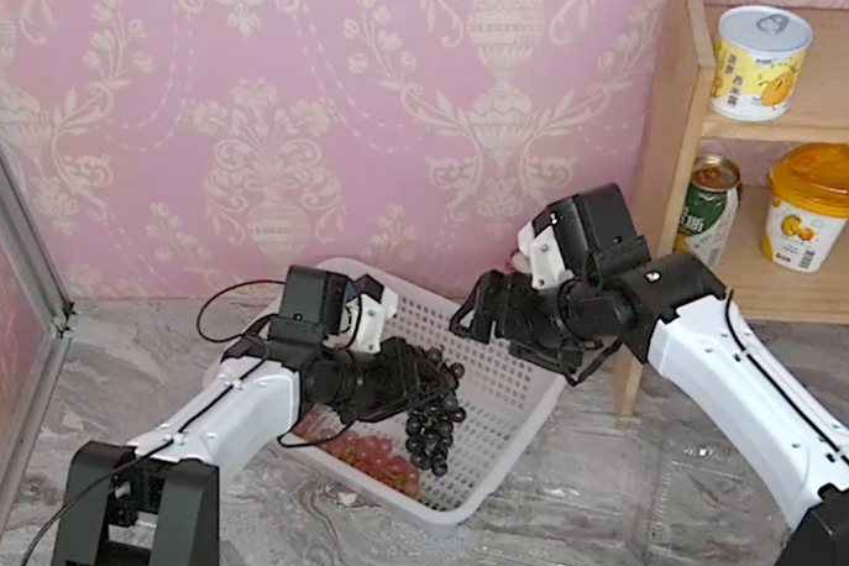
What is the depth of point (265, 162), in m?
1.09
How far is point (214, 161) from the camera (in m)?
1.09
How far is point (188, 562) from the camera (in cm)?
56.4
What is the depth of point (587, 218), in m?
0.74
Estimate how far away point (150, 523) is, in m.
0.61
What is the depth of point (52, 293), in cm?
122.8
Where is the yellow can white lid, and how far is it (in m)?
(759, 59), 0.732 m
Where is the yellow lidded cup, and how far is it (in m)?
(815, 189), 0.896 m
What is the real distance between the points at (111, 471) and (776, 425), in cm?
43.4
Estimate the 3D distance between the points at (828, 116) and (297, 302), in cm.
48.5
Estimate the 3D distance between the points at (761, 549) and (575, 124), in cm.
51.8
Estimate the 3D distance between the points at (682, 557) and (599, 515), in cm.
10.5
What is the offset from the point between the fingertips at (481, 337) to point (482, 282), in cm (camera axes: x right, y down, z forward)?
-0.2, -4.6, -8.5
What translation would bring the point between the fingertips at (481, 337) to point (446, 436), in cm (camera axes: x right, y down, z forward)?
-3.5, 10.3, 4.8
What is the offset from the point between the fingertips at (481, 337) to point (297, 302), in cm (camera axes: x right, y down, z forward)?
-17.0, -2.6, -10.7
